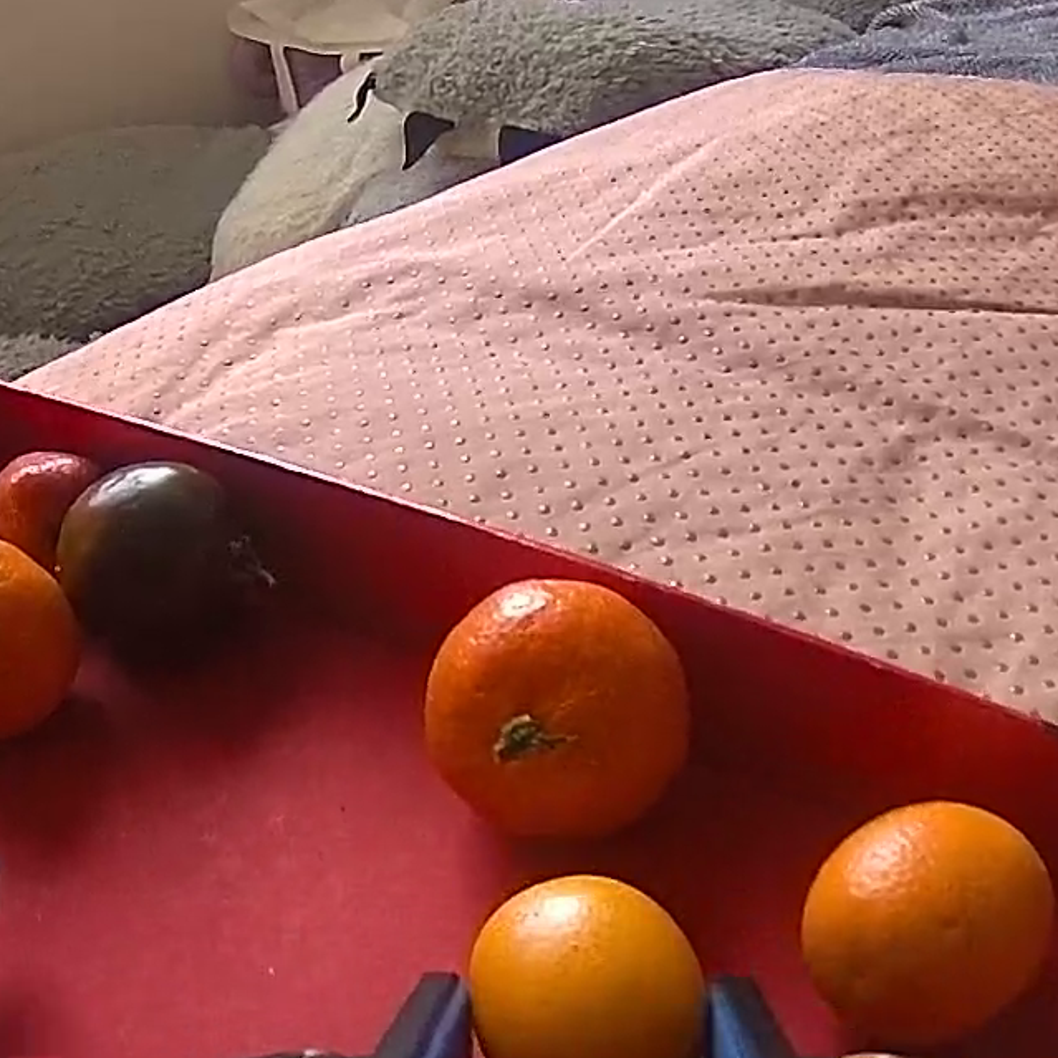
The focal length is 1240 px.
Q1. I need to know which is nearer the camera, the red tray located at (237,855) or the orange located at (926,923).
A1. the orange

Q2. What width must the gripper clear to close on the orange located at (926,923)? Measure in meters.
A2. 0.035 meters

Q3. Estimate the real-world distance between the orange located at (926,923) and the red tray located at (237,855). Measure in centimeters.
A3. 11.2 centimeters

